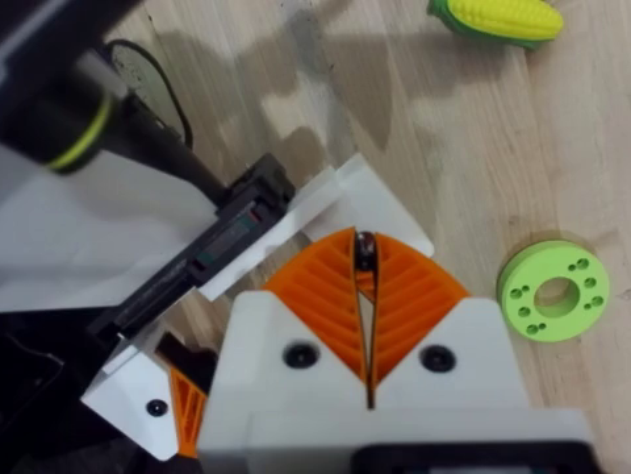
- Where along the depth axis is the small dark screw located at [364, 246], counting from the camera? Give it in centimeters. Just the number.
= 13.4
